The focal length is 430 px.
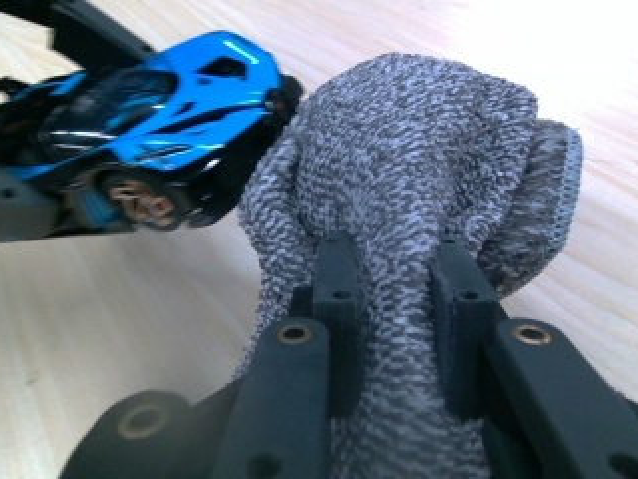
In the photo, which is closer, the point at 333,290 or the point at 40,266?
the point at 333,290

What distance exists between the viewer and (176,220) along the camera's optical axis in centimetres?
12.1

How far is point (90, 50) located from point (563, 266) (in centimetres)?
20.4

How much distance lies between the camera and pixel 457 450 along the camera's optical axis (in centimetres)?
7.1

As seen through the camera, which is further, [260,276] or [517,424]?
[260,276]

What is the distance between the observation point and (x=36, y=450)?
0.17m

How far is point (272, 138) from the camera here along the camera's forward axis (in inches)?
4.28

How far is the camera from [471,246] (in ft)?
0.32

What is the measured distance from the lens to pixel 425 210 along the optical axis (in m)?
0.09

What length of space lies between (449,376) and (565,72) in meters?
0.24

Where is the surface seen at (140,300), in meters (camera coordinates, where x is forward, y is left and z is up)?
(0.203, 0.081, -0.028)

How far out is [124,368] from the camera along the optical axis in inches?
7.28

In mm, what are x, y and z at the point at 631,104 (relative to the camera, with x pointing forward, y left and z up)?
(218, -166, 72)

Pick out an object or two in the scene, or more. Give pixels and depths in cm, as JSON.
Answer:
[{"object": "car", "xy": [140, 110], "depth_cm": 12.7}, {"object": "bunched grey cloth", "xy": [415, 168], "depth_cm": 9.6}]

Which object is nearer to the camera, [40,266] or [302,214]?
[302,214]

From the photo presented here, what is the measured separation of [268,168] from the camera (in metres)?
0.11

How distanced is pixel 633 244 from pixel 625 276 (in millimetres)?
17

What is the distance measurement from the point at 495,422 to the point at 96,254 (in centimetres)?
21.2
